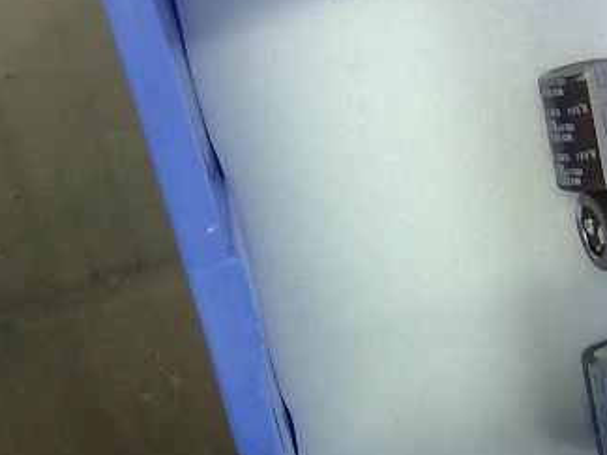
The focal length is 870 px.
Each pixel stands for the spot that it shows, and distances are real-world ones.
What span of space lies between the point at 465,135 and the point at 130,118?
0.13 m

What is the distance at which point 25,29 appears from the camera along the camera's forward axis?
0.33m

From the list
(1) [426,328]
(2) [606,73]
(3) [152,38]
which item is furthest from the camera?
(1) [426,328]

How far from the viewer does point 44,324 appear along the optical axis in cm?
35.1

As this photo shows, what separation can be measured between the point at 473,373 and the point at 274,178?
11.9 centimetres

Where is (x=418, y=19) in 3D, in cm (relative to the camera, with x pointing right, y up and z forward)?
(4.2, 7.6, 31.7)

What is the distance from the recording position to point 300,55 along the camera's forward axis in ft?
1.03

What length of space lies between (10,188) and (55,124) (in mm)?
31

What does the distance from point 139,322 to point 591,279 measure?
183 mm

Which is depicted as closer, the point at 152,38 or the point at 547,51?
the point at 152,38

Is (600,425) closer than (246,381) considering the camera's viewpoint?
No

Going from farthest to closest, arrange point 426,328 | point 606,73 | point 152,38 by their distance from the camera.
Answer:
1. point 426,328
2. point 606,73
3. point 152,38

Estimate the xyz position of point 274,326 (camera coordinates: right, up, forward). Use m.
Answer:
(-0.011, -0.038, 0.334)

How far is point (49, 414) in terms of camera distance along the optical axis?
0.36 m

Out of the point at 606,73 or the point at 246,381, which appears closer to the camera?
the point at 246,381

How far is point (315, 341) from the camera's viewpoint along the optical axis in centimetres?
34.2

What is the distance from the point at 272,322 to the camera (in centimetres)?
33.3

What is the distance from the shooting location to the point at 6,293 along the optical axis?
1.139 feet

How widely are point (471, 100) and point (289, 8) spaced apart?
3.02 inches

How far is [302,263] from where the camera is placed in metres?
0.33

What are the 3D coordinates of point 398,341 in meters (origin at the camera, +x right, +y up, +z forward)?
(0.039, -0.047, 0.358)

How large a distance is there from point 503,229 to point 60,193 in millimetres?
175

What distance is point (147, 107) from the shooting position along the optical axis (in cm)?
21.6
